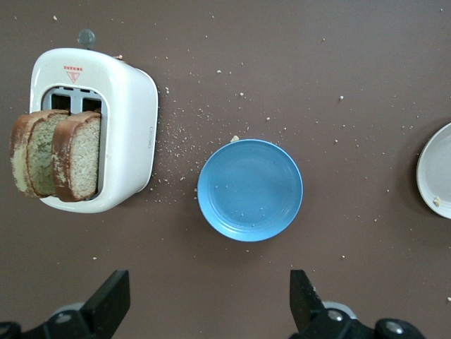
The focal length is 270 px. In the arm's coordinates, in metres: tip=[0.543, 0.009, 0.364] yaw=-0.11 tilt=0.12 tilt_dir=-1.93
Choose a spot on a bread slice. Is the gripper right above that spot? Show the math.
Bread slice: pixel (77, 134)
Where the gripper would land: (227, 166)
Error right in the picture ≈ -0.163 m
Error up in the picture ≈ 0.078 m
Picture right, in the arm's axes = (cos(yaw), sin(yaw)) = (cos(-0.11), sin(-0.11)) = (0.994, -0.110)
Picture up, in the arm's axes = (-sin(yaw), cos(yaw)) = (0.110, 0.994)
Move = error right × picture right + error up × picture up = -0.163 × (0.994, -0.110) + 0.078 × (0.110, 0.994) = (-0.153, 0.095) m
Goal = tip + move = (0.543, 0.009) + (-0.153, 0.095) = (0.390, 0.104) m
Length of the move = √((-0.153)² + 0.095²) = 0.180 m
Lined up (within 0.02 m)? 0.180 ≥ 0.02, so no
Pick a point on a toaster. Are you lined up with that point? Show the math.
Toaster: pixel (79, 80)
Where the gripper would land: (227, 166)
Error right in the picture ≈ -0.184 m
Error up in the picture ≈ 0.143 m
Picture right, in the arm's axes = (cos(yaw), sin(yaw)) = (cos(-0.11), sin(-0.11)) = (0.994, -0.110)
Picture up, in the arm's axes = (-sin(yaw), cos(yaw)) = (0.110, 0.994)
Move = error right × picture right + error up × picture up = -0.184 × (0.994, -0.110) + 0.143 × (0.110, 0.994) = (-0.167, 0.162) m
Goal = tip + move = (0.543, 0.009) + (-0.167, 0.162) = (0.376, 0.171) m
Length of the move = √((-0.167)² + 0.162²) = 0.233 m
Lined up (within 0.02 m)? 0.233 ≥ 0.02, so no
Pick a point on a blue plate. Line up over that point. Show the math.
Blue plate: pixel (249, 185)
Where the gripper would land: (227, 166)
Error right in the picture ≈ 0.041 m
Error up in the picture ≈ -0.038 m
Picture right, in the arm's axes = (cos(yaw), sin(yaw)) = (cos(-0.11), sin(-0.11)) = (0.994, -0.110)
Picture up, in the arm's axes = (-sin(yaw), cos(yaw)) = (0.110, 0.994)
Move = error right × picture right + error up × picture up = 0.041 × (0.994, -0.110) + (-0.038) × (0.110, 0.994) = (0.037, -0.042) m
Goal = tip + move = (0.543, 0.009) + (0.037, -0.042) = (0.580, -0.033) m
Length of the move = √(0.037² + (-0.042)²) = 0.056 m
Lined up to begin with (within 0.02 m)? 0.056 ≥ 0.02, so no
